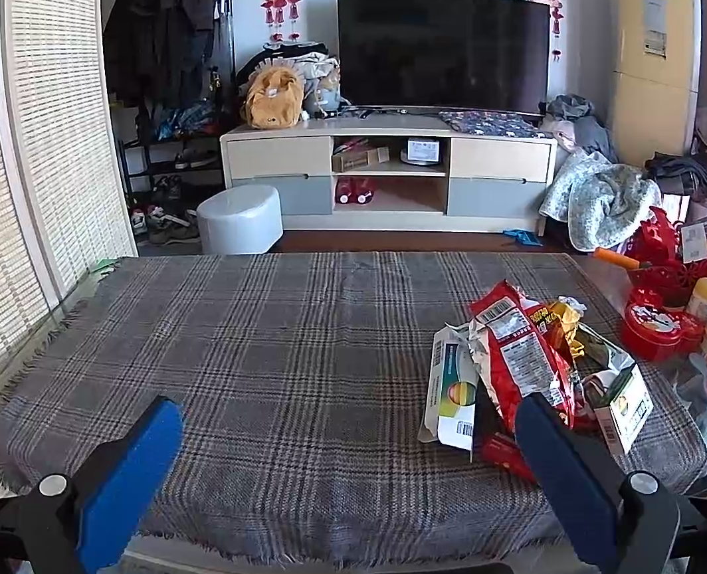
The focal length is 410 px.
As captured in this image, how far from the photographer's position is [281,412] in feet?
1.478

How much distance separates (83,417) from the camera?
1.394 feet

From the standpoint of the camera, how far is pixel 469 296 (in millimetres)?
651

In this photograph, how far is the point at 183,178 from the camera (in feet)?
6.774

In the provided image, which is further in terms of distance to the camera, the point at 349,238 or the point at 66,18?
the point at 349,238

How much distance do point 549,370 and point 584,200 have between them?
154.2cm

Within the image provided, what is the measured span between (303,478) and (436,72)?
194.8cm

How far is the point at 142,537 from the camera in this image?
54.8 cm

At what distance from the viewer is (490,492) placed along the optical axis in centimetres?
34.9

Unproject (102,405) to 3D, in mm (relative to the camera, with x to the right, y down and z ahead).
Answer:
(-326, 155, 445)

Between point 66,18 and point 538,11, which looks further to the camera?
point 538,11

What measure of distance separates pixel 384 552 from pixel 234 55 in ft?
7.445

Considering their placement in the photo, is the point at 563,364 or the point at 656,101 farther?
the point at 656,101

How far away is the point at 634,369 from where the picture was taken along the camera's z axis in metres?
0.398

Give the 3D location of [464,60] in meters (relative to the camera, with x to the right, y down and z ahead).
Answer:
(0.552, -1.121, 1.755)

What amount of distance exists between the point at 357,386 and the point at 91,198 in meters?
0.812

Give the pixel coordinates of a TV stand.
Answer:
(391, 175)

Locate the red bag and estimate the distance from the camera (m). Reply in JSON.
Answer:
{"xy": [523, 361], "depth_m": 0.392}

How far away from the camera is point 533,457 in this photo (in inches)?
3.78
